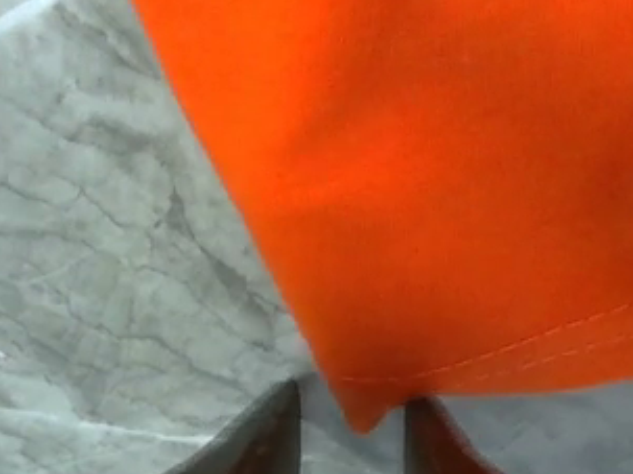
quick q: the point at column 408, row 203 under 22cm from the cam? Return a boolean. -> true
